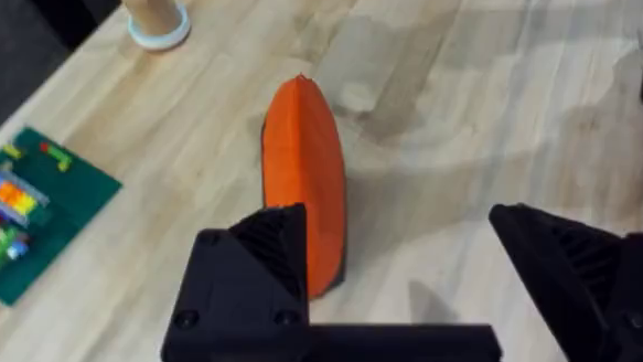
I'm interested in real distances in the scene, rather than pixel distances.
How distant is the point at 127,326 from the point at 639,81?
0.66 metres

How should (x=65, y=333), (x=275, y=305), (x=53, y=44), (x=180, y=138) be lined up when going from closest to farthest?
(x=275, y=305) < (x=65, y=333) < (x=180, y=138) < (x=53, y=44)

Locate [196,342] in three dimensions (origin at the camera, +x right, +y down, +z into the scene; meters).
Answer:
(-0.029, 0.037, 0.091)

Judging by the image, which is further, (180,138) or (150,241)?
(180,138)

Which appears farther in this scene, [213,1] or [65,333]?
[213,1]

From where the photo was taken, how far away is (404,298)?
395mm

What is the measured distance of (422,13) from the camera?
1.867ft

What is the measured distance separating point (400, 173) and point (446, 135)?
0.08m

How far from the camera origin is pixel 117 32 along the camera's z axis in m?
0.56

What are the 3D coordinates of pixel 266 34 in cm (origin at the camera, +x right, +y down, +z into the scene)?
(-7.6, -20.1, 55.4)

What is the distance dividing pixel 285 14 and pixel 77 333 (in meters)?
0.47

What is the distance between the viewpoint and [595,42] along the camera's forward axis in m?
0.54

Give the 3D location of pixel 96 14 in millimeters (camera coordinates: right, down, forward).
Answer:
(-785, -579, 1381)

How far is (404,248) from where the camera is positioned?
0.42 meters

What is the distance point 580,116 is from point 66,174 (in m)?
0.61

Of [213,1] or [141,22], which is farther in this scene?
[213,1]

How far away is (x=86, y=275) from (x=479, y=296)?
39.5cm

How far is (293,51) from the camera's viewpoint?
21.24 inches

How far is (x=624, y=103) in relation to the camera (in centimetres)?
50.0

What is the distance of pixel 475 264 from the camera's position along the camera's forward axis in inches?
16.15

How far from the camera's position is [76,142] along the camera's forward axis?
0.47m

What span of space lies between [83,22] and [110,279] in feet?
4.35

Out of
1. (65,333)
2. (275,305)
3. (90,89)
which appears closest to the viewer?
(275,305)
